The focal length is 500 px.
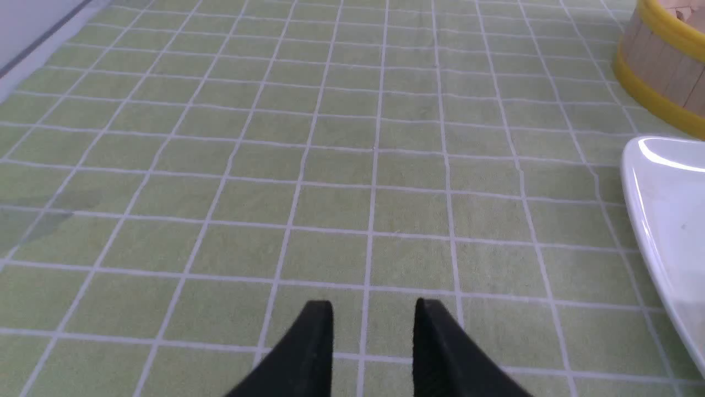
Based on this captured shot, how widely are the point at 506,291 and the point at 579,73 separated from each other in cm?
26.5

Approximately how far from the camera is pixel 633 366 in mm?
239

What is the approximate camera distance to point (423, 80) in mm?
425

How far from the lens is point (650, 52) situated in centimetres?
40.1

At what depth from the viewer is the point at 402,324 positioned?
0.827 ft

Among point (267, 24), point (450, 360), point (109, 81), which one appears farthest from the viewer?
point (267, 24)

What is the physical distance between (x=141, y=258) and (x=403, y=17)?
36.3 centimetres

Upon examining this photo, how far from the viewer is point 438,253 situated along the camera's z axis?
0.287 metres

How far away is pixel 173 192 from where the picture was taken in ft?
1.044

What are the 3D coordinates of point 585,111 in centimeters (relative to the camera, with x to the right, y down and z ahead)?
(18.2, -7.4, 39.6)

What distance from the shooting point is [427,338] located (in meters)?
0.098

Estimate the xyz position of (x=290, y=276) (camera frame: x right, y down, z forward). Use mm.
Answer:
(-36, 39, 272)

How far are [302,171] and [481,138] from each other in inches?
5.34

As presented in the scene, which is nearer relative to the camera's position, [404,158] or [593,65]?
[404,158]

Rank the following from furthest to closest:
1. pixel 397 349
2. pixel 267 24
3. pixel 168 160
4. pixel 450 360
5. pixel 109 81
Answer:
pixel 267 24, pixel 109 81, pixel 168 160, pixel 397 349, pixel 450 360

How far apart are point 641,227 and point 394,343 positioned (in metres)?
0.153

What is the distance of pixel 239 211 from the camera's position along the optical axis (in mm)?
308

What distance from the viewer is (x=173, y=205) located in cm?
31.0

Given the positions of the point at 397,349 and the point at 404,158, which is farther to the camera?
the point at 404,158

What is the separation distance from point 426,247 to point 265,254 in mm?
93

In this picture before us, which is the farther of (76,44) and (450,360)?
(76,44)

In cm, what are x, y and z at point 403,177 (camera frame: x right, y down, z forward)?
(3.2, -1.9, 33.5)
